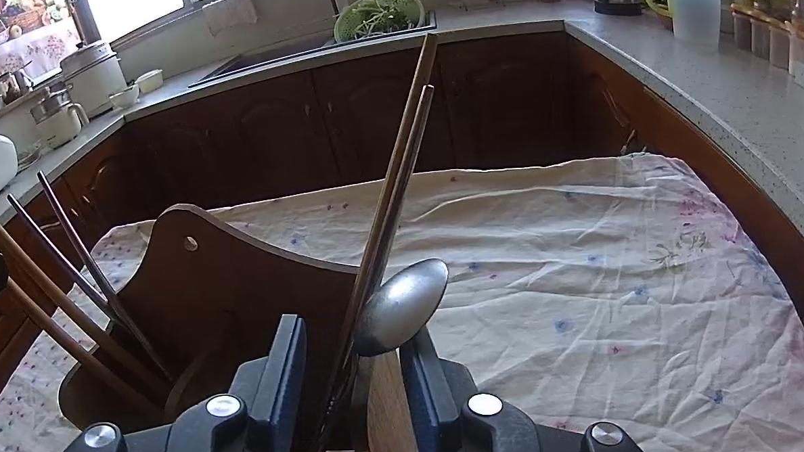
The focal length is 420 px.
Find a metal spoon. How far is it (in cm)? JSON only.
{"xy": [404, 303], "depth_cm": 10.9}
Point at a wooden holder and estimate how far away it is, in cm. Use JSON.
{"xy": [208, 291], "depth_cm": 17.3}
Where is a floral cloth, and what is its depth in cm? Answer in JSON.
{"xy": [610, 291], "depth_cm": 28.0}
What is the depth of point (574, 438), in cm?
6.7
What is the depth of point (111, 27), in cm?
186.8
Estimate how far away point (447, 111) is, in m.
1.12
